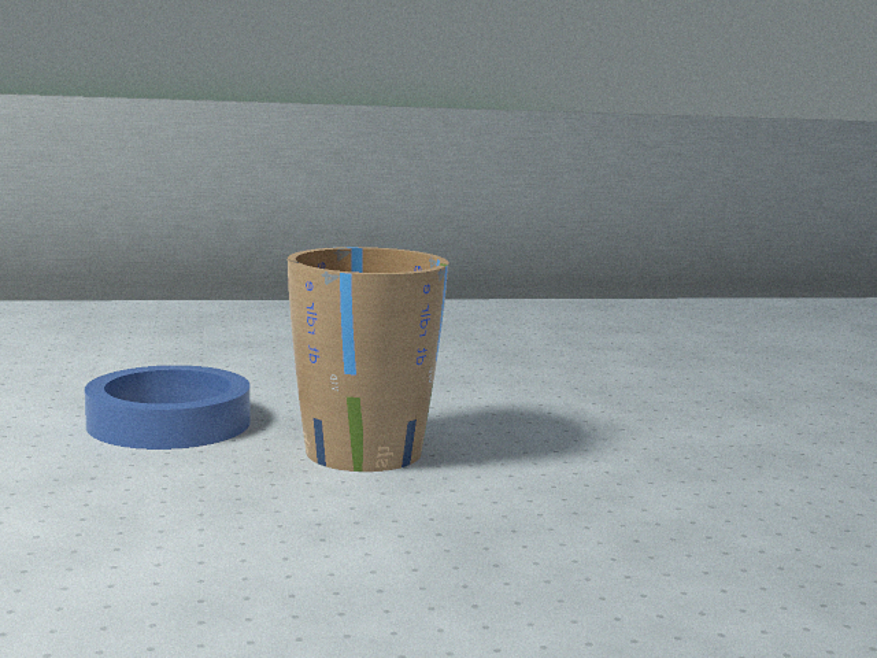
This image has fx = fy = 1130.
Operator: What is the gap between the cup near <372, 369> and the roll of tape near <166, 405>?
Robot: 0.043 m
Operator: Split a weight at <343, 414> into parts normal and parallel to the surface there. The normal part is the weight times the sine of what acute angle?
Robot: 7 deg
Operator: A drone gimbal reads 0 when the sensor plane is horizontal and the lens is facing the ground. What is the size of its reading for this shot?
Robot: 77 deg
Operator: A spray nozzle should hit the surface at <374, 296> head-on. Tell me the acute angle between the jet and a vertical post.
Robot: 87 deg
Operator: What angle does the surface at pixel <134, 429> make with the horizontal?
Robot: 90 deg
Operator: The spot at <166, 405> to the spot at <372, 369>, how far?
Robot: 0.133 m
